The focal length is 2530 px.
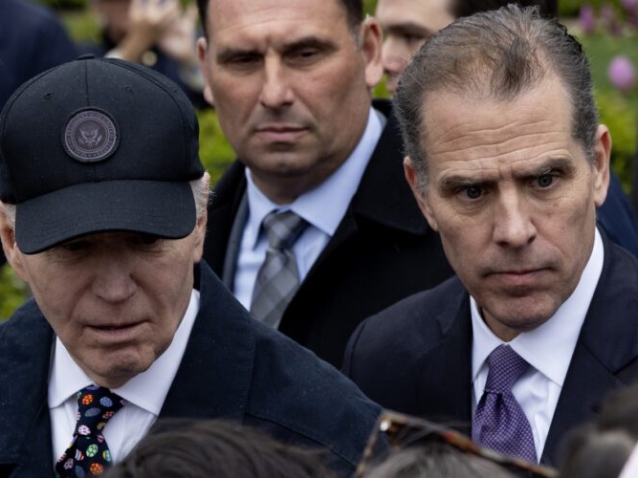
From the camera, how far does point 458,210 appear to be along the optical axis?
561cm

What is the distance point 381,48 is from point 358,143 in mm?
568

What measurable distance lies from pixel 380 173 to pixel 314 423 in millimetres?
2348

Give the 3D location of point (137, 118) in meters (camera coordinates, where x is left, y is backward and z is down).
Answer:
(0.36, -5.07, -0.24)

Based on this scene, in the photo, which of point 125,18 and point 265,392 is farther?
point 125,18

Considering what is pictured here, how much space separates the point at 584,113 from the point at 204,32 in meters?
2.60

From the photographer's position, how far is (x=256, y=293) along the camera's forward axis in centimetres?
745

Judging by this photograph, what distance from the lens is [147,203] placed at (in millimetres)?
4957

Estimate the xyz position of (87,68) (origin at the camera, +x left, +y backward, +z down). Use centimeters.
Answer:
(48, -520, -35)

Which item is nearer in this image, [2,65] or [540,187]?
[540,187]

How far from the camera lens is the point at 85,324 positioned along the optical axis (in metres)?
5.10

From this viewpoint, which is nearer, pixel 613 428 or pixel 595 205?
pixel 613 428

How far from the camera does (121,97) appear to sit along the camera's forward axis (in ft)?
16.7

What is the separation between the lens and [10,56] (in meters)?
12.6

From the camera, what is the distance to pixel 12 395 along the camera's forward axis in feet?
17.3

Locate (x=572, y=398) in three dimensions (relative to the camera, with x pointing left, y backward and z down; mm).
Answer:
(-539, -5380, 338)

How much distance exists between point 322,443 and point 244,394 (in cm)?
22

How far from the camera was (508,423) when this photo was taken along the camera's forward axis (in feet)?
17.8

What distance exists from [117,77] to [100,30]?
10858mm

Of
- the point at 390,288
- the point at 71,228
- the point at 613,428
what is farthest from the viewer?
the point at 390,288

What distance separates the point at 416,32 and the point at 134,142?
2776mm

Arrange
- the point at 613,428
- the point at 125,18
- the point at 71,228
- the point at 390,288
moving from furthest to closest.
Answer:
the point at 125,18
the point at 390,288
the point at 71,228
the point at 613,428

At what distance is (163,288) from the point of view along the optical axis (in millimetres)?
5071
